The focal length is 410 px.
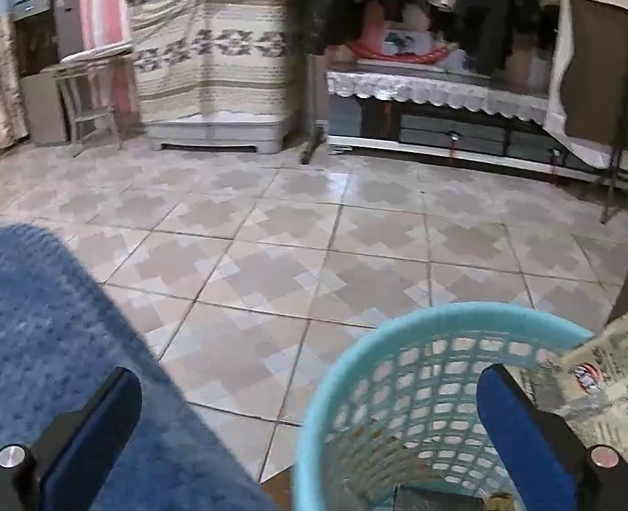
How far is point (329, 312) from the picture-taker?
3.324ft

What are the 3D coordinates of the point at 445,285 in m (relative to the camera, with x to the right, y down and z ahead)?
(0.366, 0.084, 1.101)

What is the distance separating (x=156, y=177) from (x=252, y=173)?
0.438 meters

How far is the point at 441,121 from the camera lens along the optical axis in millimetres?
1754

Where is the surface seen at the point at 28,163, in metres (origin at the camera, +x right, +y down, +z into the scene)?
(-1.719, -0.559, 2.008)

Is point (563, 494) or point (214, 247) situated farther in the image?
point (214, 247)

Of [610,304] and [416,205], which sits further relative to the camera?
[416,205]

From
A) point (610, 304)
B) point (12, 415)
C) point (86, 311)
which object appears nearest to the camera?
point (12, 415)

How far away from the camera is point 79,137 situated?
224.2 cm

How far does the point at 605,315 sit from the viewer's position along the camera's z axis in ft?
3.224

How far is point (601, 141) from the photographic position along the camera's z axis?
1.387 m

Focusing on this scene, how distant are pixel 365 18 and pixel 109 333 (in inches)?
79.76

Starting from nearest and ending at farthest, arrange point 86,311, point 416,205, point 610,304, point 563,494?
point 563,494
point 86,311
point 610,304
point 416,205

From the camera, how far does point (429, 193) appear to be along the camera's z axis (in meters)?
1.592

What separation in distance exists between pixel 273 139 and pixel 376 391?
175.5cm

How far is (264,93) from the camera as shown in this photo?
1.754 meters

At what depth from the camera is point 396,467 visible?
1.123 feet

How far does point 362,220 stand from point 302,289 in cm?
43.1

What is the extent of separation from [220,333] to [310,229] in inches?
20.63

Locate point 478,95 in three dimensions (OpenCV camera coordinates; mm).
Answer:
(738, -713, 1642)

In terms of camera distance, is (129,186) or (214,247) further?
(129,186)

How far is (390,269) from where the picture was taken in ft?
3.837

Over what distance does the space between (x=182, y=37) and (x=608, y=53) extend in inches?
72.34
